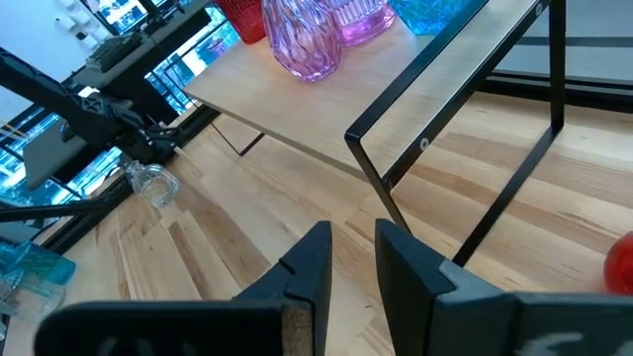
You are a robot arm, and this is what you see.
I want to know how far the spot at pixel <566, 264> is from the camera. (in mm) 235 millimetres
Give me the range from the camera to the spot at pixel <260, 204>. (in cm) 45.1 centimetres
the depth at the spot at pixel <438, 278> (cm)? 6.6 centimetres
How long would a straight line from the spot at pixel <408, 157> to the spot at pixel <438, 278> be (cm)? 11.9 centimetres
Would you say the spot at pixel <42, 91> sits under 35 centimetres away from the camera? No
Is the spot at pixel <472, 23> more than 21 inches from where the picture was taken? No
